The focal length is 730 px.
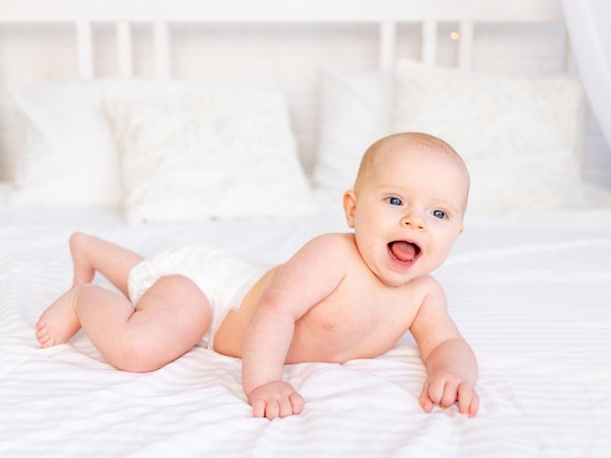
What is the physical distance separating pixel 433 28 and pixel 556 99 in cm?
46

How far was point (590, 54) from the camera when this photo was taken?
1.77 meters

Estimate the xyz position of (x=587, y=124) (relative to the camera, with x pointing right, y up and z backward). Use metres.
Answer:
(0.92, 0.34, -2.36)

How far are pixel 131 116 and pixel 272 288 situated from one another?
1157mm

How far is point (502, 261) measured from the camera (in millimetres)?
1405

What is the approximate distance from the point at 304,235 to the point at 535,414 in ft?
2.79

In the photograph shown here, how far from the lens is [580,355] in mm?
935

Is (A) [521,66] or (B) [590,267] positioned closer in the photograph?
(B) [590,267]

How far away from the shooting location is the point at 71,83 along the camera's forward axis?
2.07 meters

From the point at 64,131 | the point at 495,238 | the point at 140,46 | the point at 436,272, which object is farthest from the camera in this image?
the point at 140,46

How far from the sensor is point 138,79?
2.09 meters

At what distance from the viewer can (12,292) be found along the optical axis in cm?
116

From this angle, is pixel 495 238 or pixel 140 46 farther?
pixel 140 46

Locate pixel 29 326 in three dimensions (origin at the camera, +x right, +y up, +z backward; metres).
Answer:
(-0.39, -0.14, -1.04)

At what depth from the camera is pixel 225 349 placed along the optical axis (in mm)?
975

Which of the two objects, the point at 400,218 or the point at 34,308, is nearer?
the point at 400,218

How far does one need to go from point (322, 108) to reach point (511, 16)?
2.13 ft

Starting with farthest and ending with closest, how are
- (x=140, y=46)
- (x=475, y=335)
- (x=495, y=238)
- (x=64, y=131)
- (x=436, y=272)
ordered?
(x=140, y=46), (x=64, y=131), (x=495, y=238), (x=436, y=272), (x=475, y=335)

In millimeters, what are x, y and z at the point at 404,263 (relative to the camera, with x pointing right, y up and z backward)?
(120, -42, -875)

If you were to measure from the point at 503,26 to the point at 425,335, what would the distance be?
1.69 metres

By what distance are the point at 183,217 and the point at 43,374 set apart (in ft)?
2.94

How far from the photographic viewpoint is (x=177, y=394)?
810 millimetres

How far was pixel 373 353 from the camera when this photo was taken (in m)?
0.95
